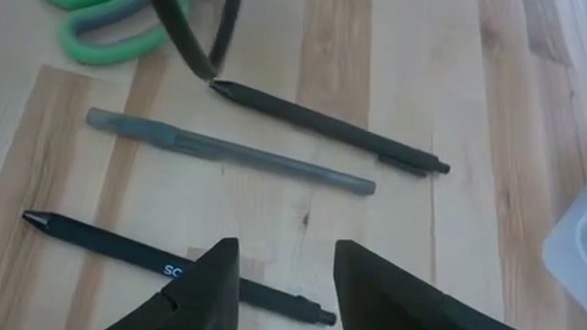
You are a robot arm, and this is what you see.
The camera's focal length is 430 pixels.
### Measuring the gap starting at the black pen at 69,230 and ending at the gripper, which direction would the ruler point, from the camera's view, left or right?
Right

### Which way should the camera turn, left or right, for the black pen at 69,230 to still be visible after whatever is at the centre of the current view has left the frame?
Left

### Swiping the grey pen at 164,136 away from the gripper: right or left, from the camera's view?
Left

